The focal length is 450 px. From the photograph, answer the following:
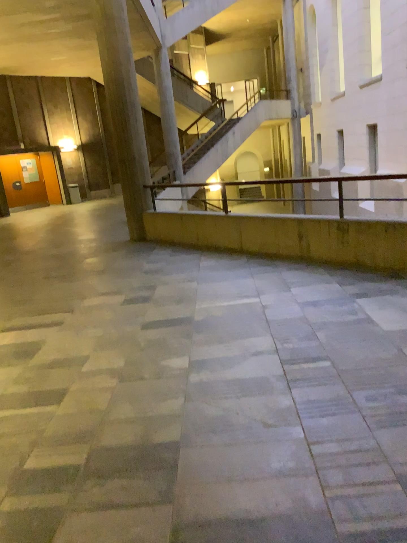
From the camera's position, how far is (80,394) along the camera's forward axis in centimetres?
277

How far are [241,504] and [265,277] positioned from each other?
3034 millimetres

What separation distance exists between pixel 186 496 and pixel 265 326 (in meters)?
1.77

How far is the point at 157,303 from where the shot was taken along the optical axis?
14.2 ft

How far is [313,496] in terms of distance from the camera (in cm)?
176

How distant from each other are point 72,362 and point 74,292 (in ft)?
6.11

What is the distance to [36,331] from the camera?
157 inches

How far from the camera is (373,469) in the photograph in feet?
6.15

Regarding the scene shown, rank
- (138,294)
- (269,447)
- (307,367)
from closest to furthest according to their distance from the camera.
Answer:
(269,447), (307,367), (138,294)

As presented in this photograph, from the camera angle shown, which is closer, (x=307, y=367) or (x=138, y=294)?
(x=307, y=367)

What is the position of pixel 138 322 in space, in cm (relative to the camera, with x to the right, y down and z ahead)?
(-56, 49, 389)

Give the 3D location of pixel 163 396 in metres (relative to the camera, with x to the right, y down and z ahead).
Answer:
(-0.23, 0.77, 2.63)

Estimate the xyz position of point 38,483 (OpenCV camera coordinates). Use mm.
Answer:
(-739, 980, 2021)

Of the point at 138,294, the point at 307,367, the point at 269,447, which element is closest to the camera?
the point at 269,447

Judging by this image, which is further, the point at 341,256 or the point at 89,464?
the point at 341,256

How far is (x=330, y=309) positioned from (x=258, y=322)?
23.7 inches

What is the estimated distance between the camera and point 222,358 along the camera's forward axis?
302 cm

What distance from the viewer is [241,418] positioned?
7.65 feet

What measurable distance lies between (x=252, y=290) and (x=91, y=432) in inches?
91.1

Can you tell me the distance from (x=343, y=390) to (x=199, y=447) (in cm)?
88

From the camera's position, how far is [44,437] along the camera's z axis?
238 centimetres

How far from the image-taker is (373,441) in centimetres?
204
